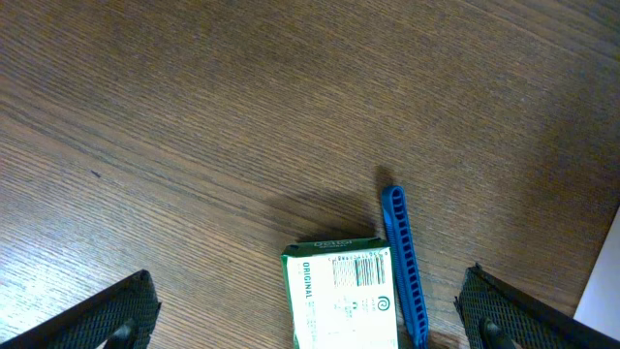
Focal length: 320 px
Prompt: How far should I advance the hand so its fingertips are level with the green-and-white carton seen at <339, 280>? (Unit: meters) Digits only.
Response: 0.045

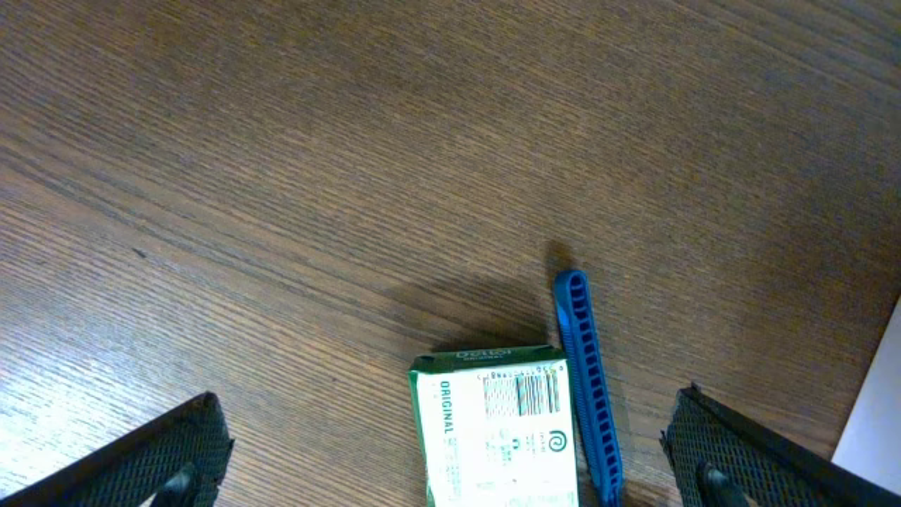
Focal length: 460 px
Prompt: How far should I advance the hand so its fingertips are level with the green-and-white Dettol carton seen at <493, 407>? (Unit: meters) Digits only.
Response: 0.046

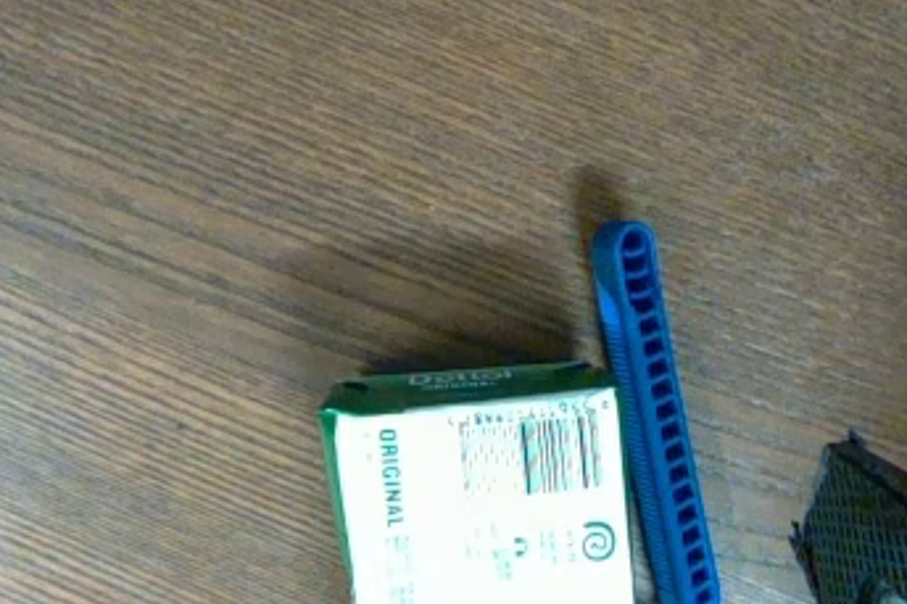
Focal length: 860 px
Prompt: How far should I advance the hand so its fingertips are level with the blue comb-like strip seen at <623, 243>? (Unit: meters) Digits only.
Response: 0.082

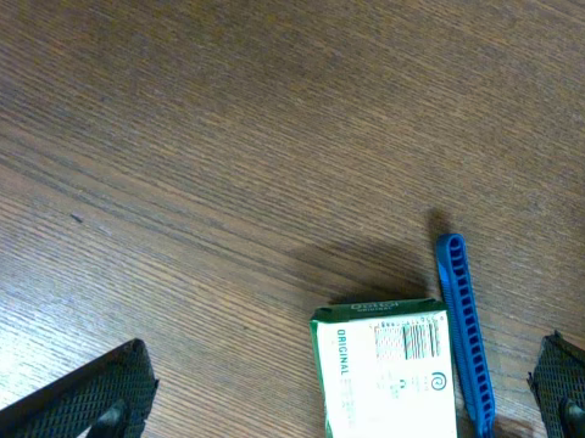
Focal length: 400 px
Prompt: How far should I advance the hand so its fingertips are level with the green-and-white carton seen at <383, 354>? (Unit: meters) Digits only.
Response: 0.045

